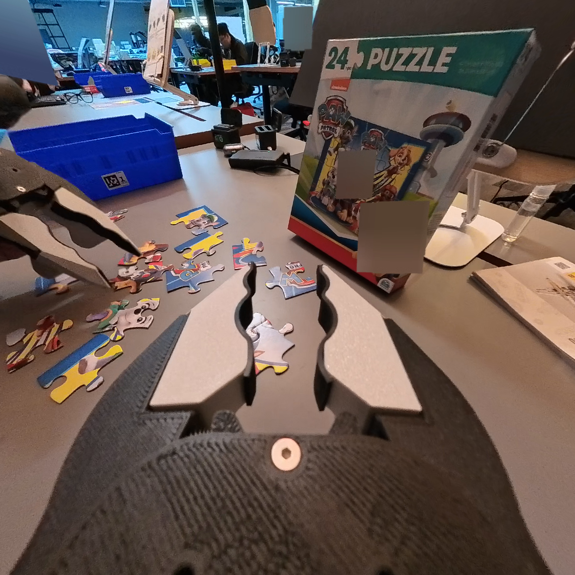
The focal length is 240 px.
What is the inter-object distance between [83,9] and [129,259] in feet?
23.014

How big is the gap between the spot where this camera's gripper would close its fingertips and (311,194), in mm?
201

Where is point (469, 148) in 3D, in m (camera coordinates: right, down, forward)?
(0.144, -0.110, 0.191)

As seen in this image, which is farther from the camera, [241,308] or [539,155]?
[539,155]

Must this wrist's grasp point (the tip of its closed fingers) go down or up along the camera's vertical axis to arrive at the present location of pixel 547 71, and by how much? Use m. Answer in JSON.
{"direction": "up", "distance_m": 0.155}

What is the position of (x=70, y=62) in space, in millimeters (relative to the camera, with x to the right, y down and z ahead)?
(-2907, -3023, 3236)

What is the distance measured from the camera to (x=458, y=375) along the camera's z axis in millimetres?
213

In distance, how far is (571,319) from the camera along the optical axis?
0.243 metres

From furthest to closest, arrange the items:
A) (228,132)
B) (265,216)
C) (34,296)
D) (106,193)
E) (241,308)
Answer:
(228,132) > (106,193) > (265,216) > (34,296) > (241,308)

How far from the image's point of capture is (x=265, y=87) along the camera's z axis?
2805mm

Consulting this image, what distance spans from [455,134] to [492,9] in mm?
127

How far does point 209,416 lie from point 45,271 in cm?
31.1

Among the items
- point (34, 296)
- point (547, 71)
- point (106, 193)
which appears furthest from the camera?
point (106, 193)

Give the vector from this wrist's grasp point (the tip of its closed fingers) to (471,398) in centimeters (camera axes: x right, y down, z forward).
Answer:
(15.2, 10.6, 4.6)

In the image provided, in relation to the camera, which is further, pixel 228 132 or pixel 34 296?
pixel 228 132

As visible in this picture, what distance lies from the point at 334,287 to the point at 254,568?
0.089 meters

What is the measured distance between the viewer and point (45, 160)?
410mm

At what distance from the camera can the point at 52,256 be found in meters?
0.232

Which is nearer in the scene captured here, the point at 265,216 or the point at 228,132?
the point at 265,216

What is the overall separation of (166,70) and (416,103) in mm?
1154

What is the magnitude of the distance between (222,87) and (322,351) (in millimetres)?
1823

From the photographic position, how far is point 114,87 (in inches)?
61.17

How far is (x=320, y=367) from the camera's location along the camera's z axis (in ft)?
0.243

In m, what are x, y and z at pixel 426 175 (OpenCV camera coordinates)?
(0.124, -0.100, 0.215)

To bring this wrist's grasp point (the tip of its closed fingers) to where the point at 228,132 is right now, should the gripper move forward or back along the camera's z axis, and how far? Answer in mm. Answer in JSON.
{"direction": "forward", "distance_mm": 514}

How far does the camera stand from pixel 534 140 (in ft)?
0.654

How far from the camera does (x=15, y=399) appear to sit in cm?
21.1
